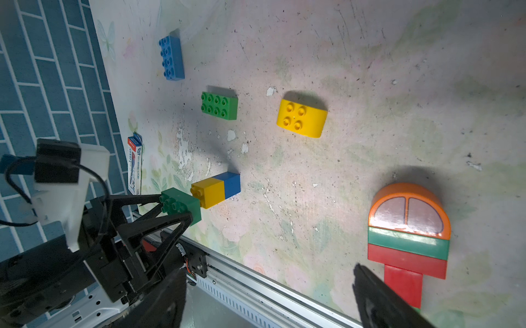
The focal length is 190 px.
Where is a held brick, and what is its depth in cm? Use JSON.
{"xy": [181, 205], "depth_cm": 23.7}
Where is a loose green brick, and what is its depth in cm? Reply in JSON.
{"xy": [219, 105], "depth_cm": 29.5}
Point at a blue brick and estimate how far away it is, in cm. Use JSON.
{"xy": [171, 58], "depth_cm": 34.2}
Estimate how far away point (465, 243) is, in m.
0.176
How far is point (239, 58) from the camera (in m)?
0.278
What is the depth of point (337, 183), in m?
0.234
